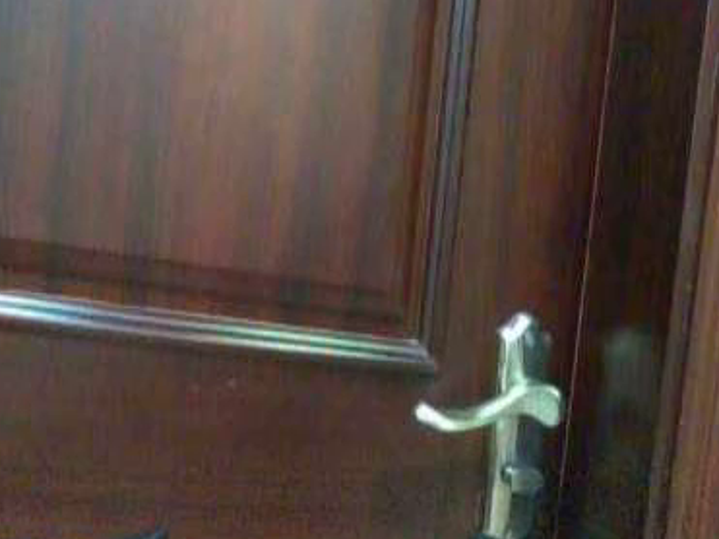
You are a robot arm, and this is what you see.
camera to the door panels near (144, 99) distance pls About 45 cm.
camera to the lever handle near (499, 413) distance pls About 47 cm.
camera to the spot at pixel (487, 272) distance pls About 52 cm.
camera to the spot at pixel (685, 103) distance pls About 46 cm.
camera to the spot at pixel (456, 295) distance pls About 51 cm.
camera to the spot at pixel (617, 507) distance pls About 47 cm.
